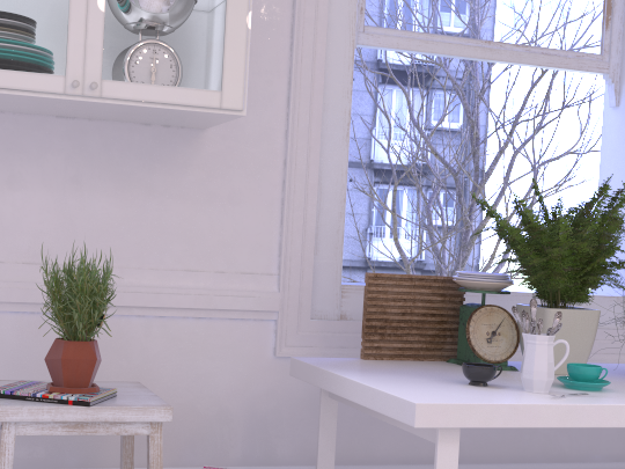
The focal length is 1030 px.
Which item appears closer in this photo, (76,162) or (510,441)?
(76,162)

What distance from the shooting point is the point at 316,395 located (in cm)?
307

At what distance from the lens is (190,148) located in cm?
292

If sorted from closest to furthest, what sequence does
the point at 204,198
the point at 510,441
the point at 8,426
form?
the point at 8,426
the point at 204,198
the point at 510,441

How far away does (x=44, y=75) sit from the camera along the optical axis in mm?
2388

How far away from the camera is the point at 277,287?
3014 mm

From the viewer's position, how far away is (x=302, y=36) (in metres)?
3.04

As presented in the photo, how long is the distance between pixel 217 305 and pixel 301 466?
1.77 ft

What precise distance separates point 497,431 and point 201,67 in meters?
1.55

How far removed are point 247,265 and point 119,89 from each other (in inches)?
29.3

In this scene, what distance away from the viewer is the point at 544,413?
7.09 feet

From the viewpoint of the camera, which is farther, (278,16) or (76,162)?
(278,16)

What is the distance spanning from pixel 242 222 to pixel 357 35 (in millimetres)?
730

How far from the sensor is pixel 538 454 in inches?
132

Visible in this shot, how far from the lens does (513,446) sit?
3.31 m

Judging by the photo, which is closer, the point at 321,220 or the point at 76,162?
the point at 76,162

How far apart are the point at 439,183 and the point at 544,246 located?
2.54 m

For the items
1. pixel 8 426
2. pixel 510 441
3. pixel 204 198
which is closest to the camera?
pixel 8 426

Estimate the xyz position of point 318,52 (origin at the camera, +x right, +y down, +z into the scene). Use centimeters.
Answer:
(2, -54, 306)

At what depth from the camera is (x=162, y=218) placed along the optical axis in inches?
114

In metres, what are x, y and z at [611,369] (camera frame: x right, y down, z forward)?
(0.83, 0.38, 2.92)

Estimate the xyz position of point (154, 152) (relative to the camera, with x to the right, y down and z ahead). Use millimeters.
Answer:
(-447, -232, 2884)

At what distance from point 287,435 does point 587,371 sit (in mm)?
981
